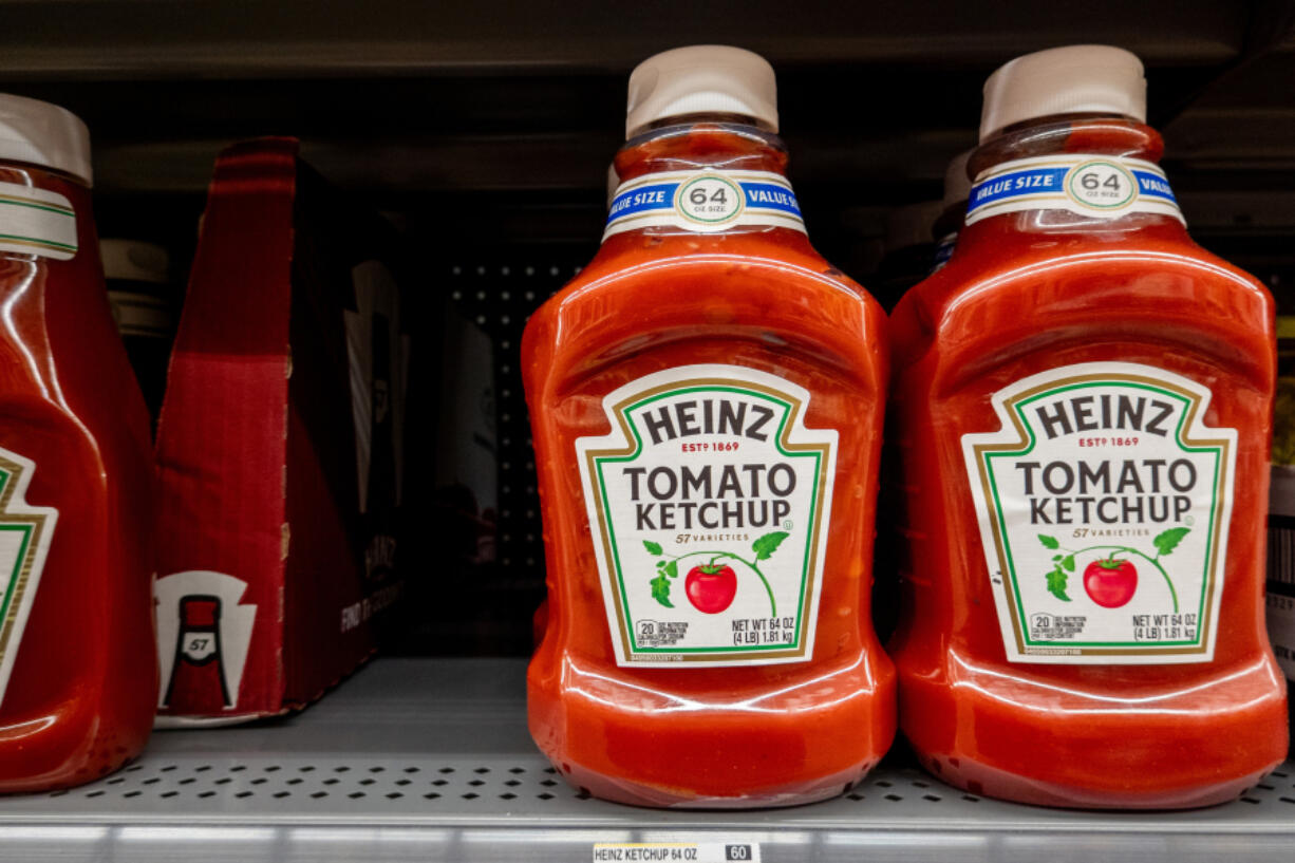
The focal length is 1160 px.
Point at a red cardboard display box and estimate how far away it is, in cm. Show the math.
Pixel: (280, 445)
Edge pixels: (254, 714), (296, 144)
Span in pixels = √((296 - 254)² + (714 - 144)²) = 572 px
Actual span ≈ 24.1 cm
Depth = focal length × actual span / span in pixels = 1160 × 24.1 / 572 = 48.9 cm
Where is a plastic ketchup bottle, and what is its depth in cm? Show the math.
Pixel: (709, 470)
Edge pixels: (698, 51), (714, 802)
Span in pixels = √((714 - 698)² + (802 - 51)²) = 751 px
Actual span ≈ 26.5 cm
Depth = focal length × actual span / span in pixels = 1160 × 26.5 / 751 = 40.9 cm
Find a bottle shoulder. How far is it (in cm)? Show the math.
Pixel: (1087, 289)
Edge pixels: (908, 292), (1262, 286)
Span in pixels = √((1262 - 908)² + (292 - 286)²) = 354 px
Actual span ≈ 12.2 cm
Depth = focal length × actual span / span in pixels = 1160 × 12.2 / 354 = 40.0 cm
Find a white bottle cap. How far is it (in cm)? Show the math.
Pixel: (1065, 86)
Edge pixels: (984, 97), (1145, 78)
Span in pixels = √((1145 - 984)² + (97 - 78)²) = 162 px
Actual span ≈ 5.9 cm
Depth = focal length × actual span / span in pixels = 1160 × 5.9 / 162 = 42.2 cm
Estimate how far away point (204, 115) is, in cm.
59.6
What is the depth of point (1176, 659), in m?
0.401
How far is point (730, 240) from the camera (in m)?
0.420
